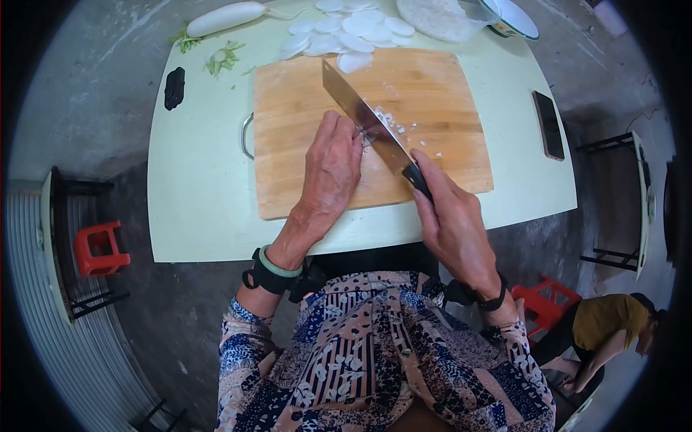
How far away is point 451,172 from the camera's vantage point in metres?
0.309

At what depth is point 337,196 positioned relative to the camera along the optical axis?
0.260m

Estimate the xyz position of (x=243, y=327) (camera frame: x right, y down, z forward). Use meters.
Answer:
(-0.148, 0.170, 0.271)

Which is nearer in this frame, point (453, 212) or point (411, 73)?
point (453, 212)

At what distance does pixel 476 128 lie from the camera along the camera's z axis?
12.19 inches

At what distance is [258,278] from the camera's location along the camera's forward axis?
0.283 meters

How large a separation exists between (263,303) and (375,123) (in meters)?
0.311

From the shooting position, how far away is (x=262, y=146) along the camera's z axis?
1.044 ft

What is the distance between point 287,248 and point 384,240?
0.146 m

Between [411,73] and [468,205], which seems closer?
[468,205]

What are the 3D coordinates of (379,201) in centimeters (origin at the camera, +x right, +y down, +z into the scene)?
(5.2, -1.5, 32.1)

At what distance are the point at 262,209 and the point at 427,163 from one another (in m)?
0.233

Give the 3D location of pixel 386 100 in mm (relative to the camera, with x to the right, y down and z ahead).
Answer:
(67, -174, 314)

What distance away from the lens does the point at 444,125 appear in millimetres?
310

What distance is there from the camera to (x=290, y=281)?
29.9cm

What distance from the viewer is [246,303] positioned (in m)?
0.283

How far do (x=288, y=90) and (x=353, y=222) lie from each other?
232 millimetres

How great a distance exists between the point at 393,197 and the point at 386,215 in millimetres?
30

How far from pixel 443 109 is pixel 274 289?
0.380 m

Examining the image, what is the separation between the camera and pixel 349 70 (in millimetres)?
310
